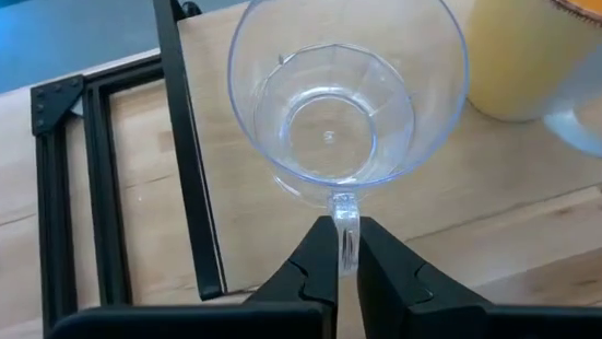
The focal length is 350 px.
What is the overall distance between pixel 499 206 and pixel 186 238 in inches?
11.81

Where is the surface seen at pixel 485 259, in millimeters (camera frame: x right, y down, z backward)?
(178, 87, -330)

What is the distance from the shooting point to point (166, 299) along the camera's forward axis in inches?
14.19

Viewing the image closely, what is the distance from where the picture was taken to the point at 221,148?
0.238 m

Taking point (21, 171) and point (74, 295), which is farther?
point (21, 171)

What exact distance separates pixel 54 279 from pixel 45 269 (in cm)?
1.4

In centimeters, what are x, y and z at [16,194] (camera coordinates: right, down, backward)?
(-32.0, 2.8, -41.2)

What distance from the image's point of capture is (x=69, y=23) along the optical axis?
5.687ft

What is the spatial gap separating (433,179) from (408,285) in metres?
0.162

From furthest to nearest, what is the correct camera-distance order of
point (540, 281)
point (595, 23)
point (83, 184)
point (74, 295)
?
point (83, 184)
point (74, 295)
point (540, 281)
point (595, 23)

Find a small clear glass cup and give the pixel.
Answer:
[343, 89]

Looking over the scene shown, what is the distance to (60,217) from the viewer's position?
39.6 cm

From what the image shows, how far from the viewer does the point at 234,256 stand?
0.708 feet

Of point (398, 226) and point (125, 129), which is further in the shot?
point (125, 129)

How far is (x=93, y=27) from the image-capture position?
1706 mm

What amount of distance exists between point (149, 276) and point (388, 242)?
0.349 meters

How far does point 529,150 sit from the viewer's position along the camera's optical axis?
20.9 cm

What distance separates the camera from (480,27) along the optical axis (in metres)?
0.174
